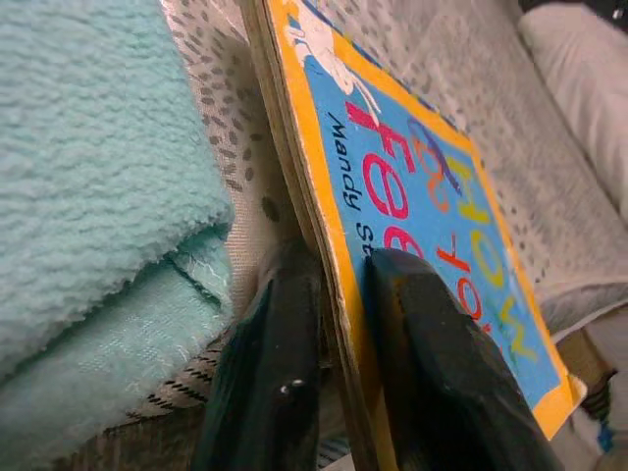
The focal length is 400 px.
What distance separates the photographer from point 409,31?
1.204 ft

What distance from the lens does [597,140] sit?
2.493ft

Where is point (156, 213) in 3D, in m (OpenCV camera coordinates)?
(-0.026, -0.003, 0.062)

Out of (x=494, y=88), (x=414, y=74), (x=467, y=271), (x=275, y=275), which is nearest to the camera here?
(x=275, y=275)

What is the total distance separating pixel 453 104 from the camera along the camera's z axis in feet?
1.232

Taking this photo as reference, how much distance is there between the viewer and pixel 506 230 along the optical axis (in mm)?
250

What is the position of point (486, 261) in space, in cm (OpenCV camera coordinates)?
(7.9, 1.3, 18.7)

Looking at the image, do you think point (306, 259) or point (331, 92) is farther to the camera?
point (331, 92)

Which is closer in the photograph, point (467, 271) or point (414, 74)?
point (467, 271)

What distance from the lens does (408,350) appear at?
0.215 feet

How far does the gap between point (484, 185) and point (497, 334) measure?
117mm

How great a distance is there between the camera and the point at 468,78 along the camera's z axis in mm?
444

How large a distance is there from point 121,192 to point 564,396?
8.90 inches

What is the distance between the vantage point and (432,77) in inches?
14.31

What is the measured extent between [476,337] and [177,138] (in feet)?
0.206

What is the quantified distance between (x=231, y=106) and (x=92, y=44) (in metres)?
0.066

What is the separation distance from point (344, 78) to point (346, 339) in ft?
0.318

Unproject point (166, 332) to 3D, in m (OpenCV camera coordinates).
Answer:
(-0.027, 0.017, 0.070)

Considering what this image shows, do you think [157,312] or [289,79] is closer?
[157,312]

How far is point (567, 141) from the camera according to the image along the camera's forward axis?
0.713 meters

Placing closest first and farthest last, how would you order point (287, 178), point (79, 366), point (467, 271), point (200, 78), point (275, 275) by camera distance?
point (79, 366)
point (275, 275)
point (287, 178)
point (200, 78)
point (467, 271)

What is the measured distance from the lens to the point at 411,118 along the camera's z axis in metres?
0.188
